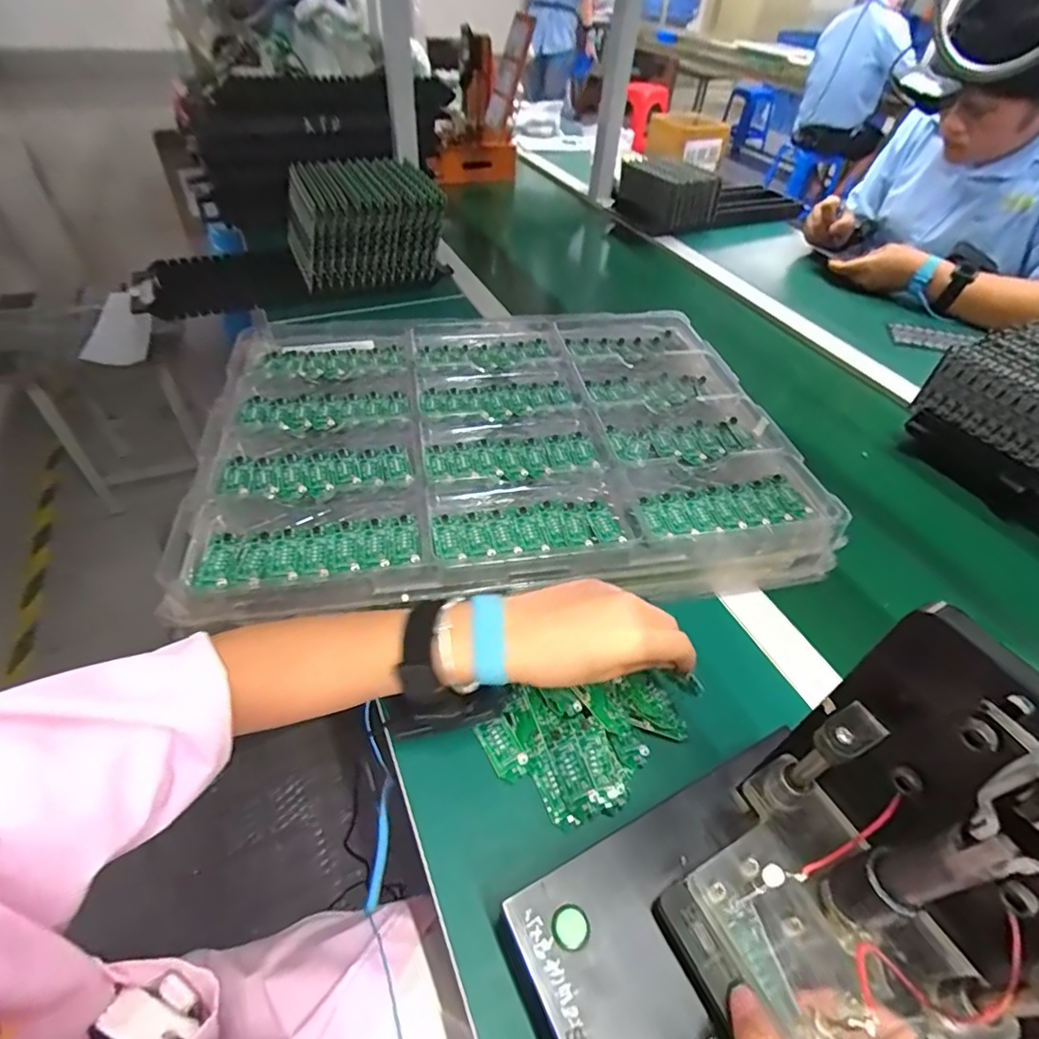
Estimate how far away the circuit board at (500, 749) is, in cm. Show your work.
Opposite edges: (487, 719), (518, 779)
Actual size ~ 4.7 cm
Size in pixels = sqrt((518 - 487)**2 + (779 - 719)**2) = 68 px
Focal length ~ 550 px
Distance from the camera = focal length * actual size / size in pixels = 550 * 4.7 / 68 = 38.0 cm
